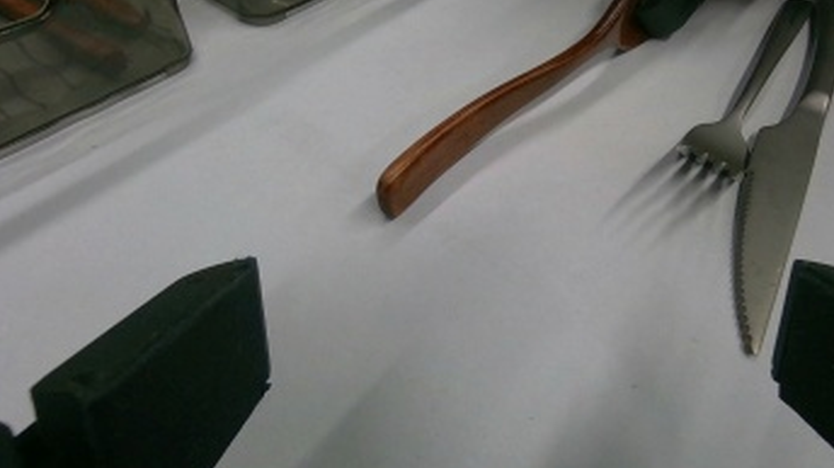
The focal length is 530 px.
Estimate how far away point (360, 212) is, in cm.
15.5
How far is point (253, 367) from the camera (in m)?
0.08
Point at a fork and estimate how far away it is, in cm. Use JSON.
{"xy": [713, 144], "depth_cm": 18.7}
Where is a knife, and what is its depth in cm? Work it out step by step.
Pixel: (774, 185)
Endpoints: (750, 162), (808, 178)
Size in the image = sqrt((808 - 750)^2 + (178 - 162)^2) = 60 px
True size ≈ 2.0 cm
Depth = focal length * true size / size in the image = 530 * 2.0 / 60 = 17.7 cm
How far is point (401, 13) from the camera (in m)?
0.22
